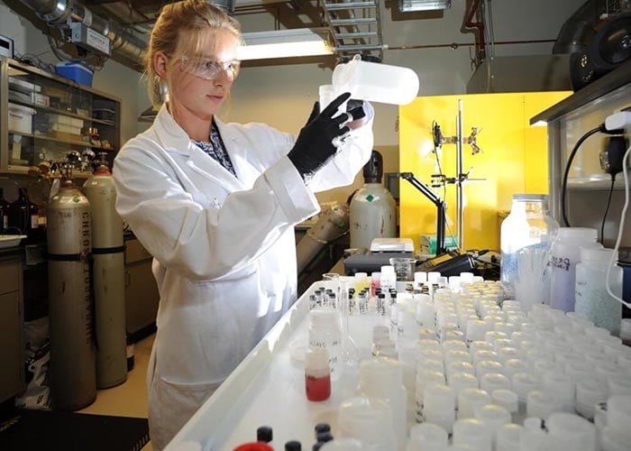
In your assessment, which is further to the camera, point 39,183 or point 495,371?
point 39,183

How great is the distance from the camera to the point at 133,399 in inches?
94.6

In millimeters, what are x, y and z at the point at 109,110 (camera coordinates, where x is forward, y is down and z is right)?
(3535, -958, -1717)

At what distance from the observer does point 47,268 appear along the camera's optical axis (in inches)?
97.6

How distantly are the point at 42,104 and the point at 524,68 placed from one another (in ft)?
10.7

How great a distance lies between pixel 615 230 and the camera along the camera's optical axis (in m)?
1.40

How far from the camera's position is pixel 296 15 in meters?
3.78

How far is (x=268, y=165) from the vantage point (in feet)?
4.48

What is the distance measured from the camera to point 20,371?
7.19 ft

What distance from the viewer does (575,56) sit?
1.30 meters

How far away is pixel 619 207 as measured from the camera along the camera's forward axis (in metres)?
1.38

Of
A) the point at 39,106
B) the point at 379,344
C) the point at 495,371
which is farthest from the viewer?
the point at 39,106

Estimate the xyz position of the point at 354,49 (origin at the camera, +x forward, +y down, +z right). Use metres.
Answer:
(3.10, -1.29, 0.29)

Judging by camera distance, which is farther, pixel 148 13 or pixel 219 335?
pixel 148 13

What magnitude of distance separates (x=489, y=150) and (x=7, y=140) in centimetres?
293

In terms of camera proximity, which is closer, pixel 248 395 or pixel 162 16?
pixel 248 395

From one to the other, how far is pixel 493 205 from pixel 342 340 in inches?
82.3

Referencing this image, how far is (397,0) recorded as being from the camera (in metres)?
3.56

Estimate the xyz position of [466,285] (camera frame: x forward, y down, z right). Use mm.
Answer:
(1080, 153, 385)

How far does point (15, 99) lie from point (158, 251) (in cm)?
255

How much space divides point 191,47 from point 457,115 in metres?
1.82

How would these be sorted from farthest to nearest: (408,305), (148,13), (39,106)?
(148,13) → (39,106) → (408,305)

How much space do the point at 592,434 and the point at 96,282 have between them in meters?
2.66
